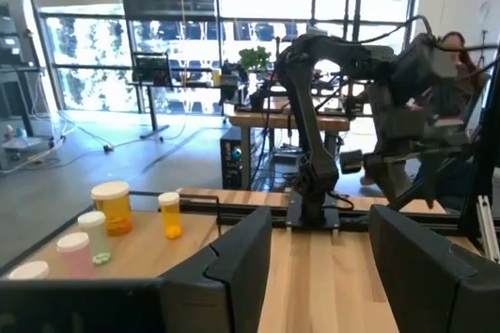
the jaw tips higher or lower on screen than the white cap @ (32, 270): Higher.
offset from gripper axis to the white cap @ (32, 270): Left: 0.24 m, then down: 0.12 m.
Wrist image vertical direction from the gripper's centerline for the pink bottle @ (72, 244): Down.
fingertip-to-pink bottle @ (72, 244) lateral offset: Left: 0.23 m.
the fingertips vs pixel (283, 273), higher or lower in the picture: Higher.
